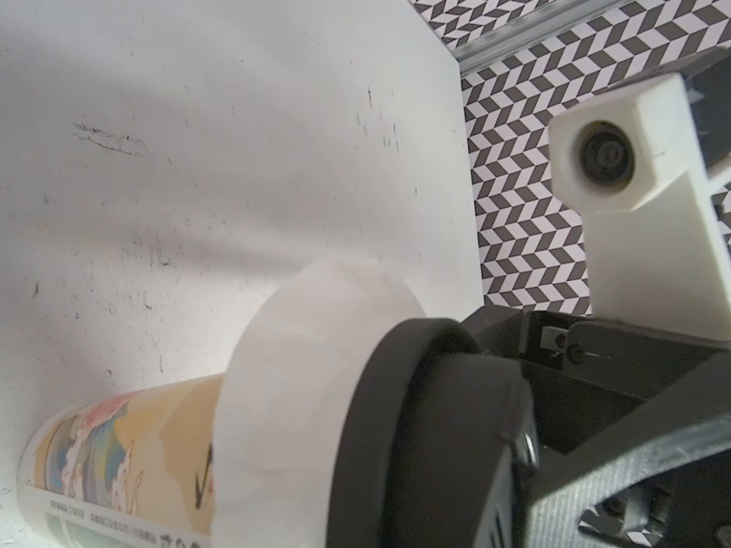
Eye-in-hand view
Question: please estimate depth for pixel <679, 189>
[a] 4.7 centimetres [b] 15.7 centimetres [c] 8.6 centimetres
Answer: [b] 15.7 centimetres

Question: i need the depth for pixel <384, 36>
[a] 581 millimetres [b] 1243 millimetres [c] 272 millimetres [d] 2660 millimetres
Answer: [a] 581 millimetres

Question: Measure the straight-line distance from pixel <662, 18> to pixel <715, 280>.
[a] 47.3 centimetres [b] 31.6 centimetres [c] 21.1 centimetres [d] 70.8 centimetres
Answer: [d] 70.8 centimetres

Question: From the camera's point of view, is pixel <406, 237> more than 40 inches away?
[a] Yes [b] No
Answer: [b] No

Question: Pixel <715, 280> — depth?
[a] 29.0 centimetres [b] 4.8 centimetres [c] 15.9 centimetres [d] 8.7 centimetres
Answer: [c] 15.9 centimetres

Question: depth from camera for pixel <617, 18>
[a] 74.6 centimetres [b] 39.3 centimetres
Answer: [a] 74.6 centimetres

